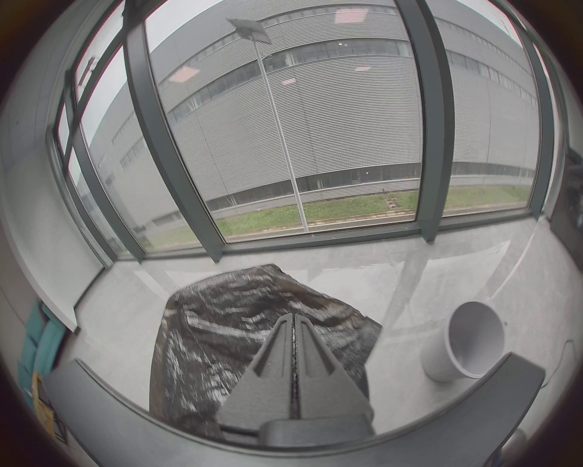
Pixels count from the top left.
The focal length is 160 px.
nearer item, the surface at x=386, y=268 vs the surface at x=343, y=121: The surface at x=343, y=121
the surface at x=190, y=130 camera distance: 25.7 inches
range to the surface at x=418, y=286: 23.0 inches
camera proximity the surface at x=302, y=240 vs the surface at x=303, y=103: The surface at x=303, y=103
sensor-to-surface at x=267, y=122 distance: 24.7 inches
